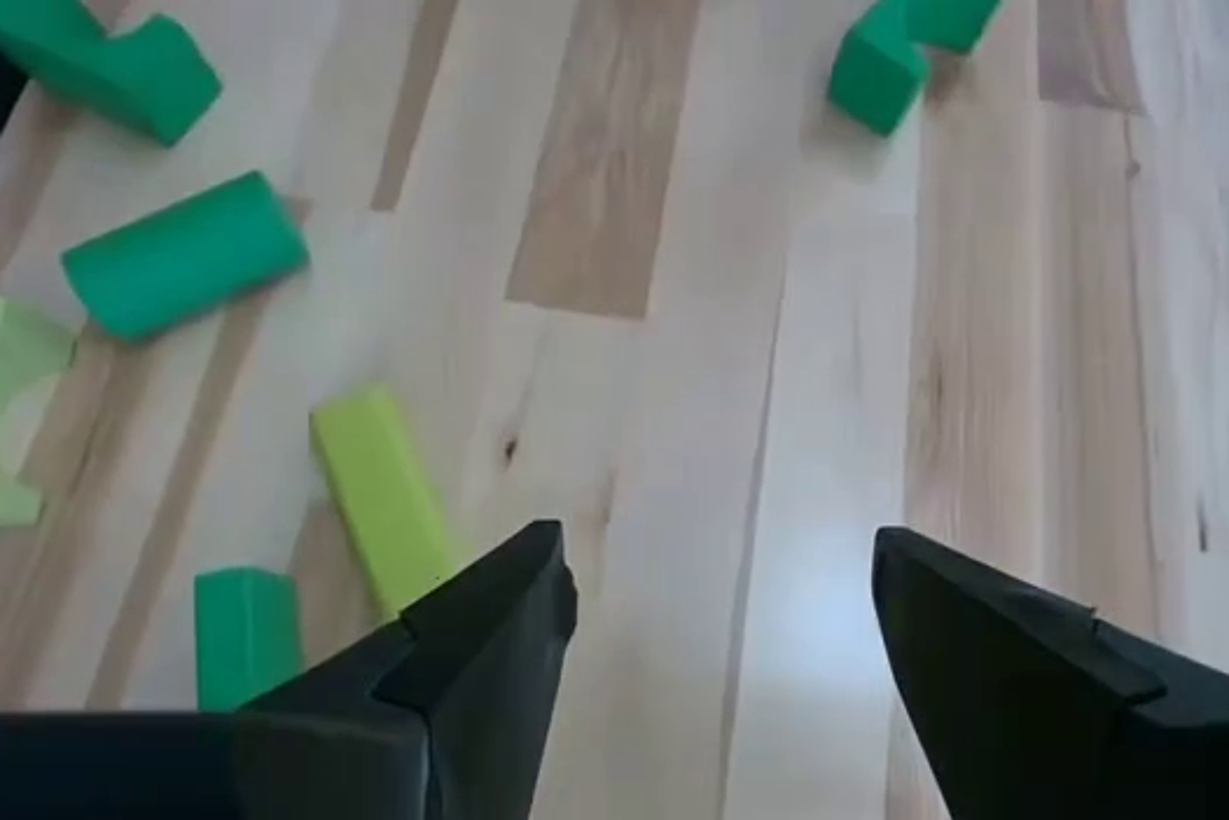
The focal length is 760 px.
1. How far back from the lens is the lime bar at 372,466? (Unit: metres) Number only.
0.215
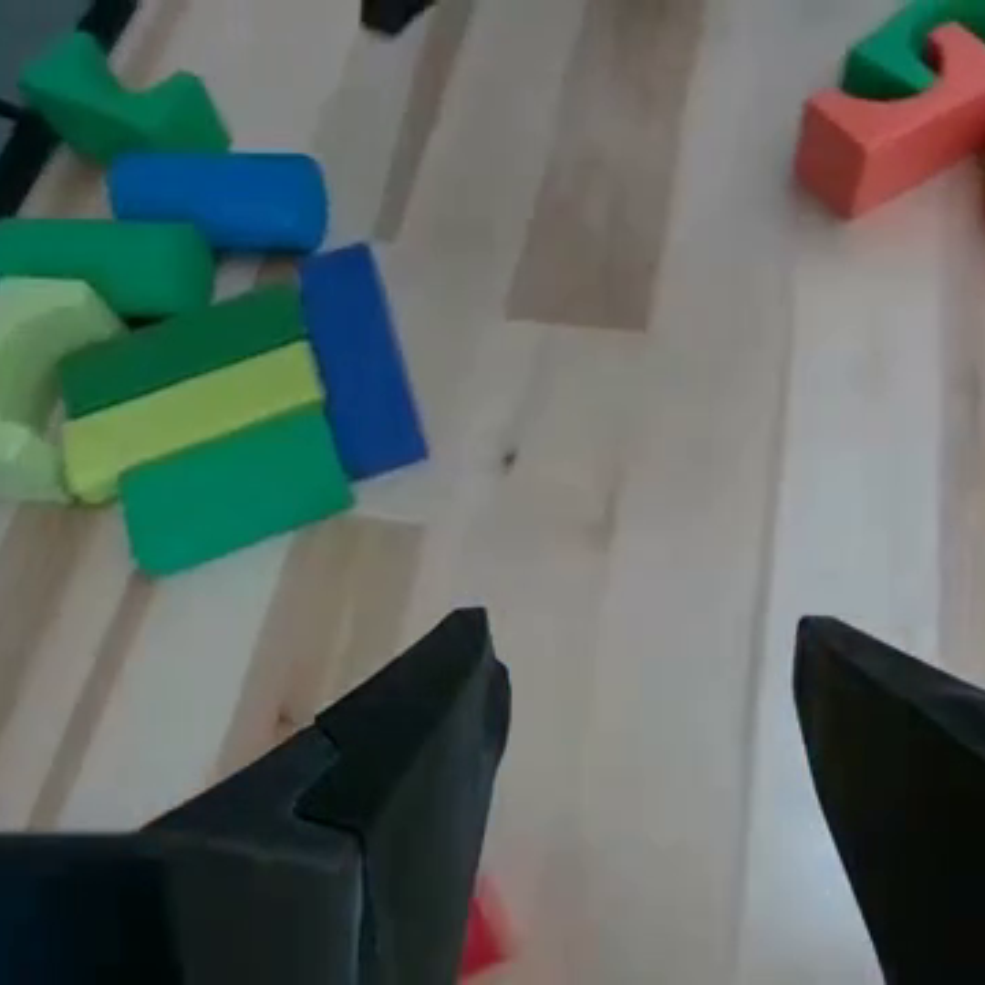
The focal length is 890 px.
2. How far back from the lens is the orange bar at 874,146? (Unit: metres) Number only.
0.263
